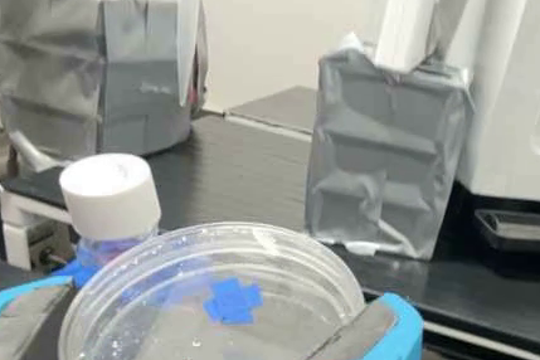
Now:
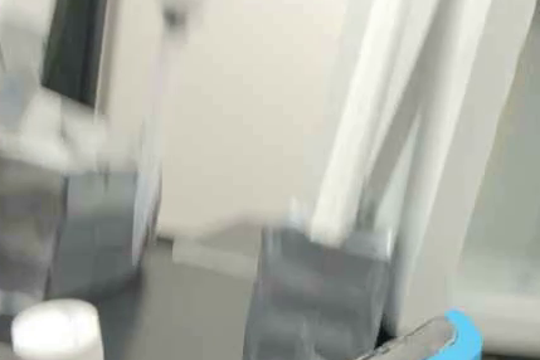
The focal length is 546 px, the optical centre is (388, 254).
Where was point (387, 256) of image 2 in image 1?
[464, 86]
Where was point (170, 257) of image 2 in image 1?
[223, 121]
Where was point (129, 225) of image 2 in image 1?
[176, 78]
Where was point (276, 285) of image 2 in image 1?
[338, 130]
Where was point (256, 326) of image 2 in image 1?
[318, 178]
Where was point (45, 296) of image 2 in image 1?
[98, 152]
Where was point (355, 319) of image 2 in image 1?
[427, 168]
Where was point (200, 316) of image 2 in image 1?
[259, 177]
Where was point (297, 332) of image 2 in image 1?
[363, 185]
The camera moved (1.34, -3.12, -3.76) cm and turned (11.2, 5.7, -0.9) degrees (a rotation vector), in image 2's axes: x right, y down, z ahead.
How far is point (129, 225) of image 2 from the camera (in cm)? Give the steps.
Same point in image 1: (176, 78)
Lens distortion: small
Without the rotation = (176, 78) rotated by (-11.2, -5.7, 0.9) degrees = (124, 182)
Parallax in y = 182 - 225 = -43 px
Pixels from centre = 182 - 254 = -72 px
Depth = (focal length * move down - pixels from centre * move ahead) / parallax = (546 * (-3.12) - (-72) * (-3.76)) / (-43) = (-1703.52 - 270.72) / (-43) = -1974.24 / (-43) = 45.9 cm
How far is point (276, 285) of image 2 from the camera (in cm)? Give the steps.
Same point in image 1: (338, 130)
Lens distortion: small
Without the rotation = (338, 130) rotated by (-11.2, -5.7, 0.9) degrees = (285, 237)
Parallax in y = 237 - 285 = -48 px
Pixels from centre = 237 - 254 = -17 px
Depth = (focal length * move down - pixels from centre * move ahead) / parallax = (546 * (-3.12) - (-17) * (-3.76)) / (-48) = (-1703.52 - 63.92) / (-48) = -1767.44 / (-48) = 36.8 cm
